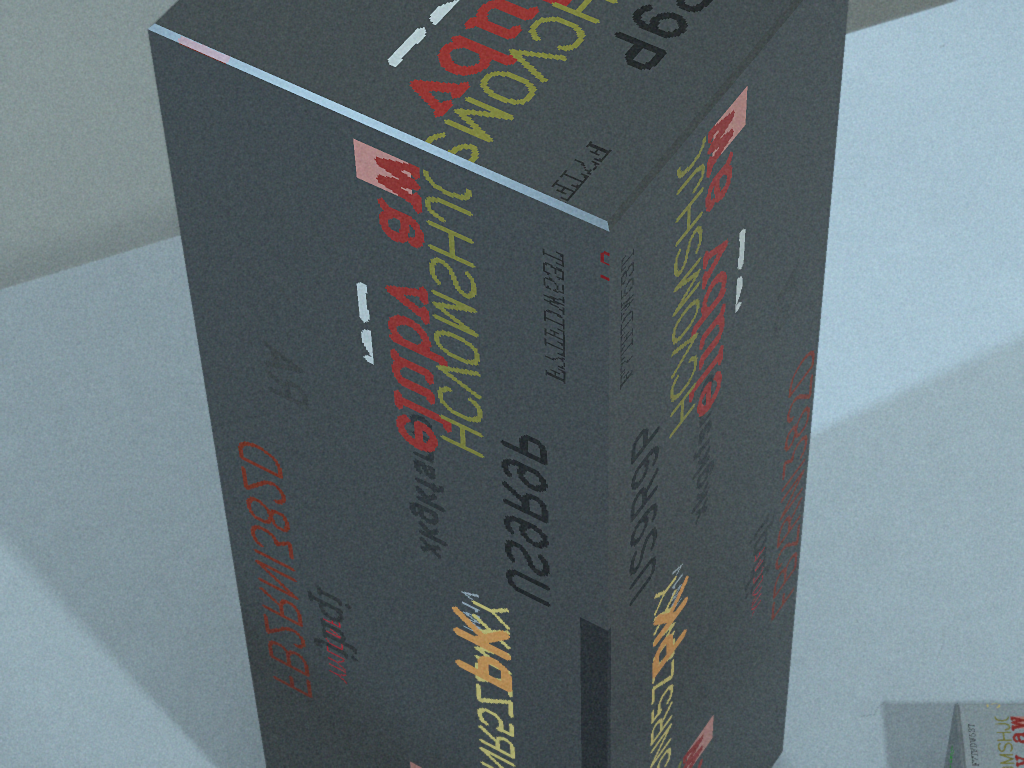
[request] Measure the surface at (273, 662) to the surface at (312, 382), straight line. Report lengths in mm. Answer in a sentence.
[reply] distance from the surface at (273, 662) to the surface at (312, 382) is roughly 89 mm
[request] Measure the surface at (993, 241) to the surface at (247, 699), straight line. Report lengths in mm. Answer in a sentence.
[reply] distance from the surface at (993, 241) to the surface at (247, 699) is roughly 207 mm
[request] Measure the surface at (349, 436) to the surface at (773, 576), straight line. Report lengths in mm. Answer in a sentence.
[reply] distance from the surface at (349, 436) to the surface at (773, 576) is roughly 101 mm
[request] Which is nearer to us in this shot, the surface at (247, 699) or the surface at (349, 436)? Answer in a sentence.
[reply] Out of the surface at (247, 699) and the surface at (349, 436), closest to the camera is the surface at (349, 436).
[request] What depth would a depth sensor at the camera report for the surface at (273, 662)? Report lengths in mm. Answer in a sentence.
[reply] The photo places the surface at (273, 662) at a depth of 512 mm.
